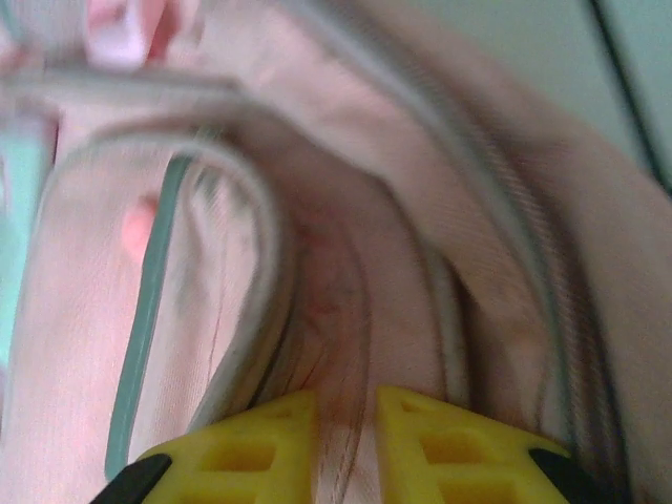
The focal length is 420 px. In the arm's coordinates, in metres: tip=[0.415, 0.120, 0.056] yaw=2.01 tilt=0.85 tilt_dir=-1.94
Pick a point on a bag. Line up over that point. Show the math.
Bag: at (320, 200)
Where the gripper would land: (344, 409)
Offset right in the image ≈ -0.008 m
Offset up in the image ≈ 0.049 m
Image right, in the arm's axes = (cos(yaw), sin(yaw)) = (cos(2.01), sin(2.01)) = (-0.425, 0.905)
Image up, in the arm's axes = (-sin(yaw), cos(yaw)) = (-0.905, -0.425)
Move = offset right * image right + offset up * image up = -0.008 * (-0.425, 0.905) + 0.049 * (-0.905, -0.425) = (-0.041, -0.028) m
New position = tip + move = (0.415, 0.120) + (-0.041, -0.028) = (0.374, 0.092) m
Distance to move = sqrt((-0.041)^2 + (-0.028)^2) = 0.050 m
Lined up before moving (within 0.02 m)? 0.050 >= 0.02, so no
